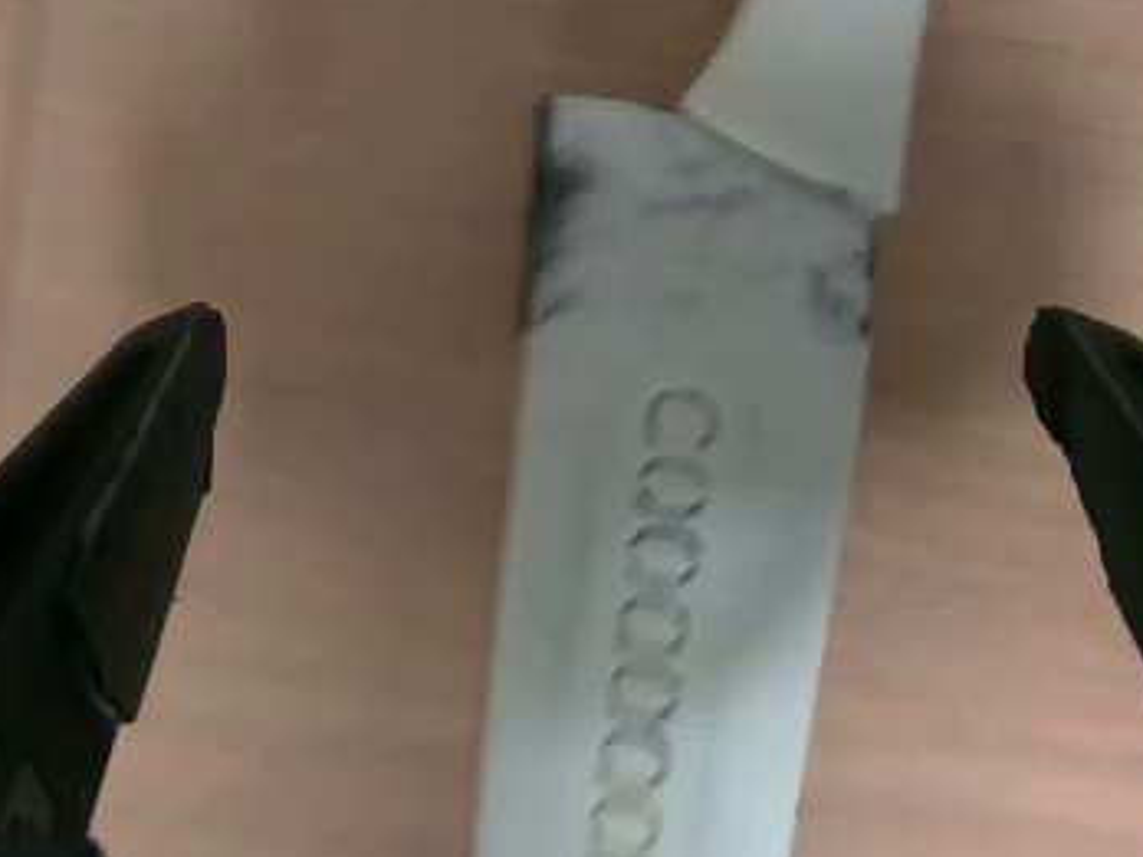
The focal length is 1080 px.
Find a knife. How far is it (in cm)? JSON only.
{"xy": [714, 201], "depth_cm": 14.1}
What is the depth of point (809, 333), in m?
0.143
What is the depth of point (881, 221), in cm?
15.1
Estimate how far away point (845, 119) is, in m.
0.143
